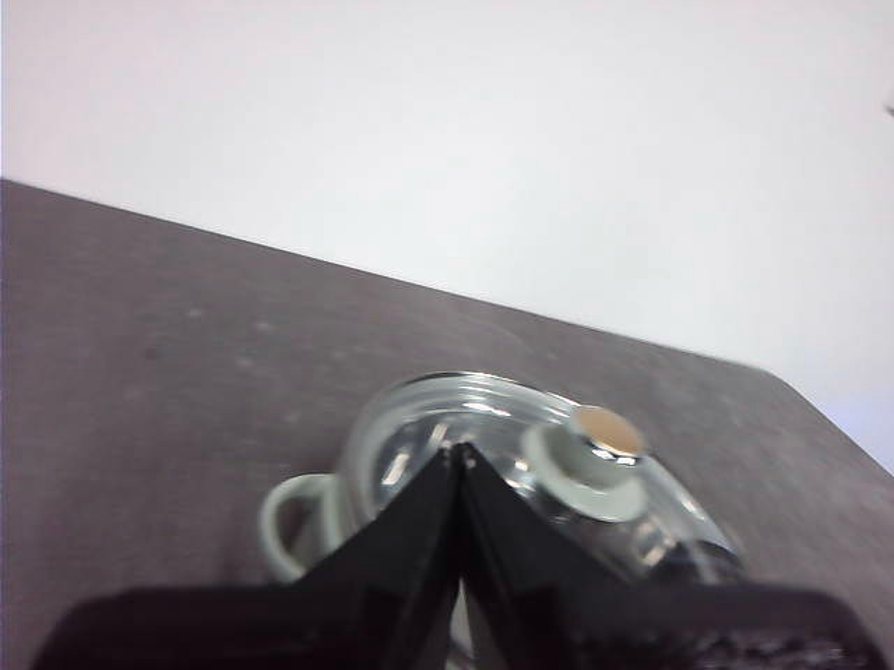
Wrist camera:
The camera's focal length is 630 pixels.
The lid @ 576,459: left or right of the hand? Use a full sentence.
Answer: In the photo, the lid @ 576,459 is found to the right of the gripper.
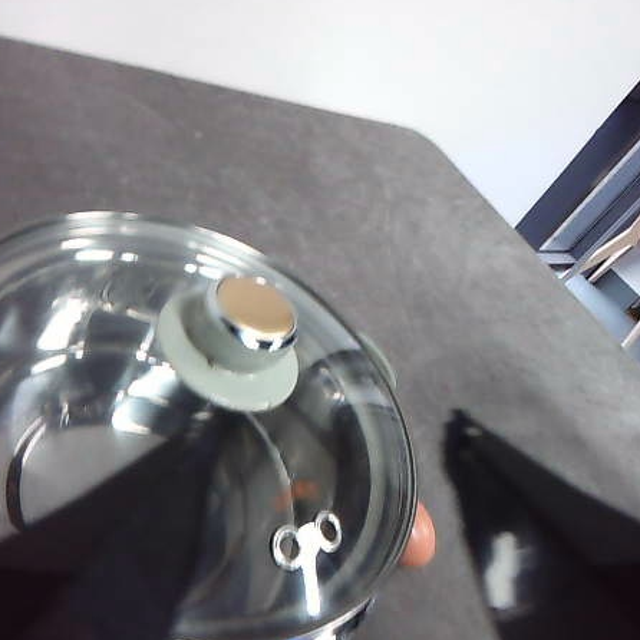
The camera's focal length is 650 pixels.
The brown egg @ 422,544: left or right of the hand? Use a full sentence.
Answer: In the photo, the brown egg @ 422,544 is found to the right of the gripper.
